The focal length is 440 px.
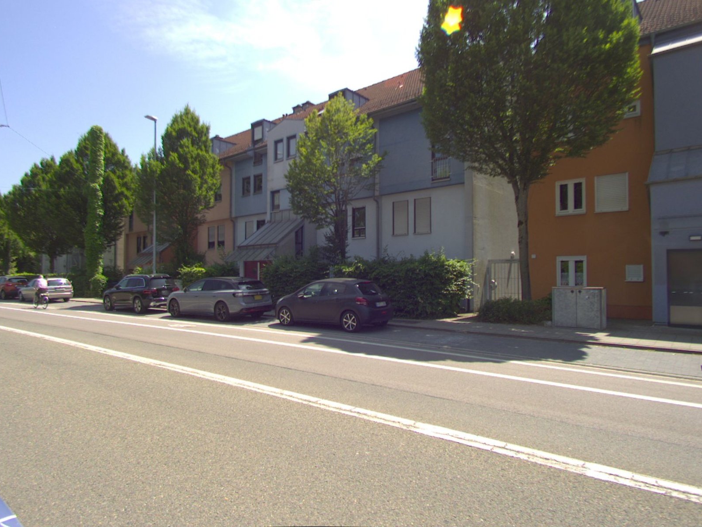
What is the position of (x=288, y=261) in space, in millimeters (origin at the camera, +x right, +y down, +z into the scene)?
(-2720, -102, 18911)

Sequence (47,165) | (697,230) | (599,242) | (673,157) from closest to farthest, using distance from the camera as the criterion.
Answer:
(697,230) → (673,157) → (599,242) → (47,165)

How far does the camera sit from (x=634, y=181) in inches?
602

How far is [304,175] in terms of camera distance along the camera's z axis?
692 inches

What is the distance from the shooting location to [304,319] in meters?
13.2

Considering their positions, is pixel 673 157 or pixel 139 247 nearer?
pixel 673 157

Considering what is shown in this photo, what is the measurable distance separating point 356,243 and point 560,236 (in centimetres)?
881

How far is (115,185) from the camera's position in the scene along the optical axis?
3044 centimetres

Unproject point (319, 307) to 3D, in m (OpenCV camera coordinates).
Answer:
(-0.96, 1.25, 12.84)

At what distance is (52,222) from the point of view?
2889 cm

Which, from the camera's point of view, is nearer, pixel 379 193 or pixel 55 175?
pixel 379 193

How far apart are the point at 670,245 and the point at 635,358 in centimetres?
531

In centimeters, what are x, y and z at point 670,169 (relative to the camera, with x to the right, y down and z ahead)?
(892, -257, 1298)

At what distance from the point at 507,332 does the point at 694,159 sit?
7.22 meters

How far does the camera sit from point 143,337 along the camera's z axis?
33.8ft

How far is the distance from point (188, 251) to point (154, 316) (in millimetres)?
6931

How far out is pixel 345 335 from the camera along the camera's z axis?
1210 cm

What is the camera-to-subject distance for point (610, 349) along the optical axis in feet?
31.8

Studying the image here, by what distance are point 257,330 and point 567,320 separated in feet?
28.9

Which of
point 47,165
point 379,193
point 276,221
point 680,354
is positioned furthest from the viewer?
point 47,165

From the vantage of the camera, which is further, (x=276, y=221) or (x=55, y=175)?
(x=55, y=175)

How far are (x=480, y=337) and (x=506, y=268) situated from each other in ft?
31.9

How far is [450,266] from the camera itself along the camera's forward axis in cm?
1504
